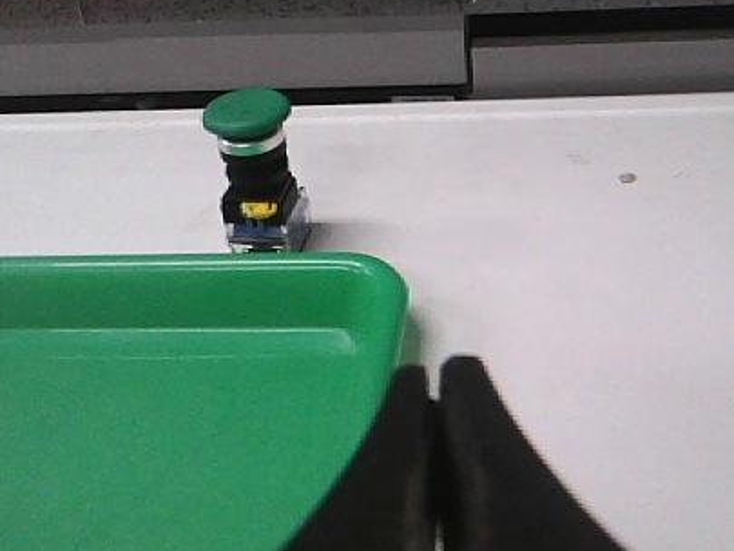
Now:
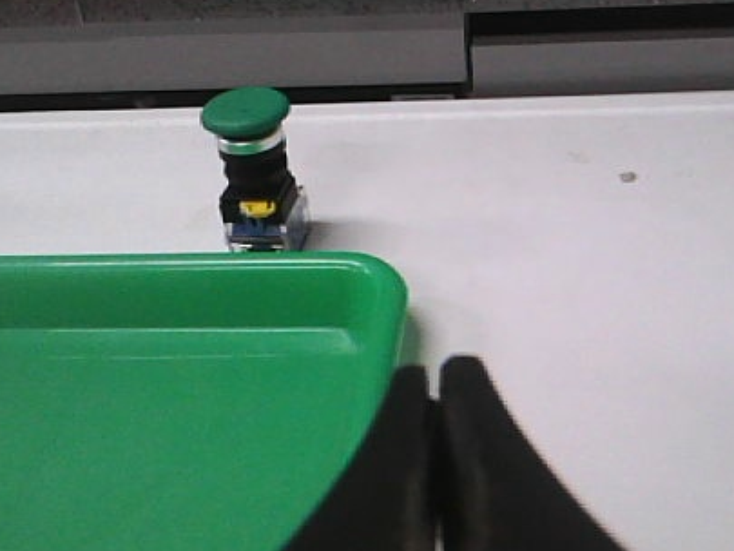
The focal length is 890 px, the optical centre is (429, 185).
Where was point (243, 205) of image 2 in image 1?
[244, 206]
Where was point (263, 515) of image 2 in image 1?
[264, 515]
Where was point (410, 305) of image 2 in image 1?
[410, 305]
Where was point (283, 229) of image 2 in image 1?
[284, 230]
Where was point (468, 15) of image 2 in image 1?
[468, 17]
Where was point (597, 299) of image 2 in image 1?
[596, 300]
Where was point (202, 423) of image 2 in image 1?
[202, 423]
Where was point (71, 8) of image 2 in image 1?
[72, 9]
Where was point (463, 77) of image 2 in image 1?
[463, 78]
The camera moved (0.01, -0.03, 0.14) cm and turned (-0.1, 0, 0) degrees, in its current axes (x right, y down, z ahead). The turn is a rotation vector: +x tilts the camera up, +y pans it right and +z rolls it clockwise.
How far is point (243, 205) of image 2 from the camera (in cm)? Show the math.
Same point in image 1: (244, 206)
Lens distortion: small
With the camera's turn undone = (244, 206) rotated by (0.1, 0, 0) degrees = (244, 204)
Parallax in x = 244 - 243 = 1 px, too small to triangulate
Depth by eye ≈ 39.4 cm
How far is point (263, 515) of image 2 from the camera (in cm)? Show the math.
Same point in image 1: (264, 515)
Lens distortion: small
With the camera's turn undone = (264, 515) rotated by (0.1, 0, 0) degrees = (264, 513)
Parallax in y = 513 - 515 = -2 px, too small to triangulate
Depth by eye ≈ 29.7 cm
